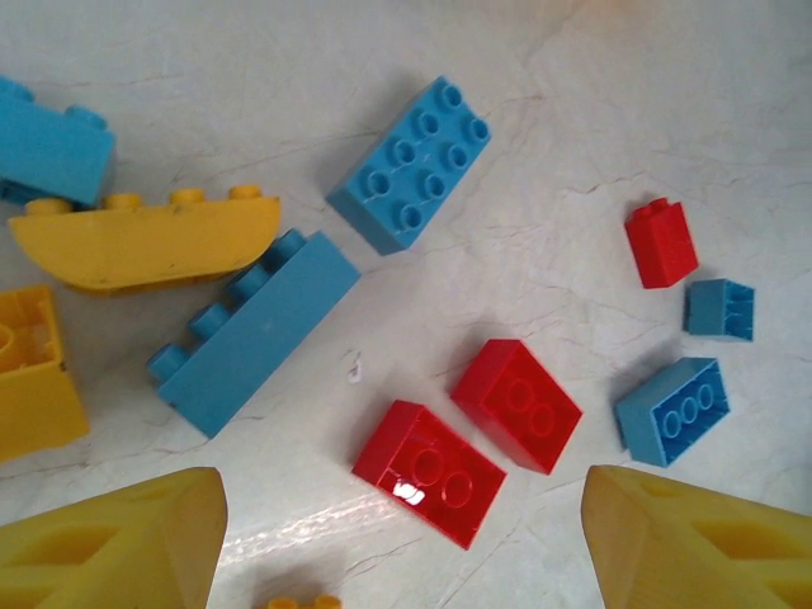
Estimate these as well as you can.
Operator: If the red lego at (428, 473) is tapped gently on its left side as the camera sees it, so it shifts a bit, are the long yellow lego at (146, 234) and the red lego at (428, 473) further apart or closer together afterwards?
Options: further apart | closer together
Robot: further apart
Operator: If a zoomed-in crop is centered on the red lego at (428, 473) and I want it on the long yellow lego at (146, 234) instead, which way do I slide the crop, left or right?
Options: right | left
Robot: left
